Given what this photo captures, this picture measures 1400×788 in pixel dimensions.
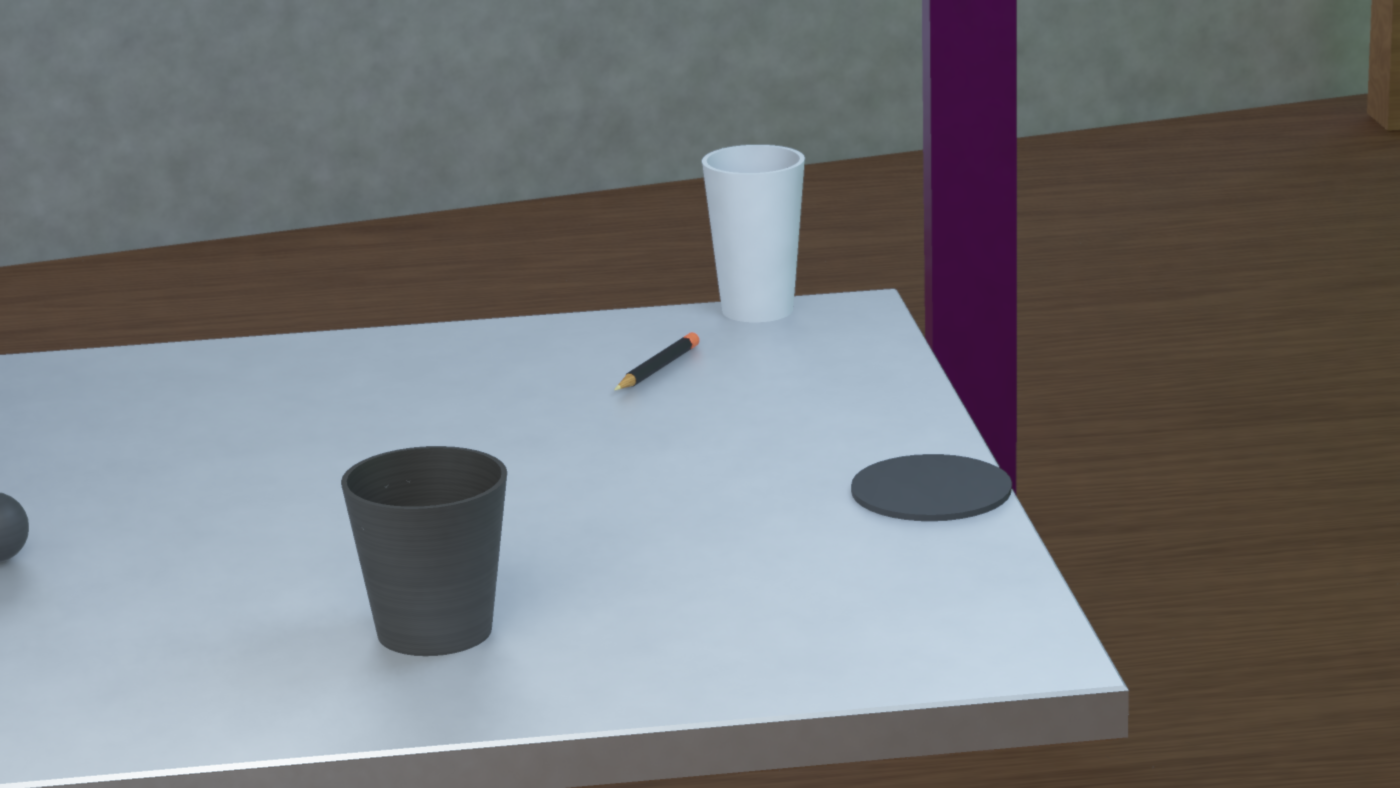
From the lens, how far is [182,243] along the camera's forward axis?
4.781 m

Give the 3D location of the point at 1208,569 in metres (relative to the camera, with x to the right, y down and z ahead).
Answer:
(0.551, 0.190, 3.581)

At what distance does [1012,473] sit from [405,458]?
1.610 metres

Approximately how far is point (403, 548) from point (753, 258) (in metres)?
0.537

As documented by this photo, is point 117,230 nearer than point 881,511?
No

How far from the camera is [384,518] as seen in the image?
65.80 inches

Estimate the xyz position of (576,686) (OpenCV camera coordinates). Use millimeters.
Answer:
(-62, 148, 1668)

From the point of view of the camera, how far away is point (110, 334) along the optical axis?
14.500 feet

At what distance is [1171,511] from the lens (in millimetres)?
3734

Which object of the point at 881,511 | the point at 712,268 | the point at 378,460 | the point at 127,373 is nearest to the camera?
the point at 378,460

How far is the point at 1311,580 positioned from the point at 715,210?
61.68 inches

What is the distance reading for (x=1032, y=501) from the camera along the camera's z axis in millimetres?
3775

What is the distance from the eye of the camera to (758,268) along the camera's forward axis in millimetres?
2156

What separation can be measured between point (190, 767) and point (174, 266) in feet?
10.319

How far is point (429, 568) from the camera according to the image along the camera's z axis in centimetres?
168.2

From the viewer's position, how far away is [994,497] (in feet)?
6.137

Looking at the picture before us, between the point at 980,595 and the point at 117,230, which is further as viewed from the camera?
the point at 117,230
